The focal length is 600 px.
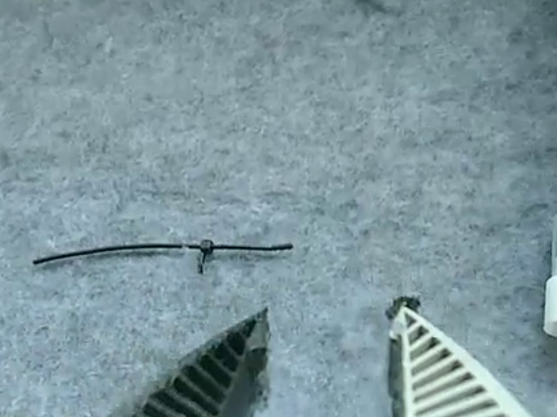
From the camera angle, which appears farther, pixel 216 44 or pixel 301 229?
pixel 216 44

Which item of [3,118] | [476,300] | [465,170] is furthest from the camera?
[3,118]

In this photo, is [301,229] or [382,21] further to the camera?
[382,21]

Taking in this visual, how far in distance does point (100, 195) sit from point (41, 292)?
0.157ft

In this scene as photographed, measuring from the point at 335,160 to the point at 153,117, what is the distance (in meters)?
0.088

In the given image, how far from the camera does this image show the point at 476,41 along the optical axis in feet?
0.847

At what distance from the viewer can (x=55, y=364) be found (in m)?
0.235

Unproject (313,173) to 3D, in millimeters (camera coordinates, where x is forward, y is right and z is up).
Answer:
(247, 14, 14)

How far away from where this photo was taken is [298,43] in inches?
10.96

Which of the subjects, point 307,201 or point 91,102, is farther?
point 91,102

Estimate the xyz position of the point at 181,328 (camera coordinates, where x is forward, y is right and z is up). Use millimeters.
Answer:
(230, -38, -46)

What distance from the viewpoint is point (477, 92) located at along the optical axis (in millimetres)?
247

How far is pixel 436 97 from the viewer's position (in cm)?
25.0

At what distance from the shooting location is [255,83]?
27.4 centimetres

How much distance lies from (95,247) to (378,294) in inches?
4.74

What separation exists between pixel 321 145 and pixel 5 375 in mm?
157

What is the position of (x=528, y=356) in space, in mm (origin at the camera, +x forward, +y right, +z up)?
(200, 84, -50)

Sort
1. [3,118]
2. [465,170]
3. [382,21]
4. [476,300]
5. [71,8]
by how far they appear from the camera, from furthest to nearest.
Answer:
[71,8]
[3,118]
[382,21]
[465,170]
[476,300]

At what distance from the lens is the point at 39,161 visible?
0.919 ft

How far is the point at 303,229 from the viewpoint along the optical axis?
0.778 ft

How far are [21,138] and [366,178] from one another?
0.540ft

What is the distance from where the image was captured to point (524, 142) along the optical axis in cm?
23.4

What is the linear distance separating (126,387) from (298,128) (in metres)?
0.126
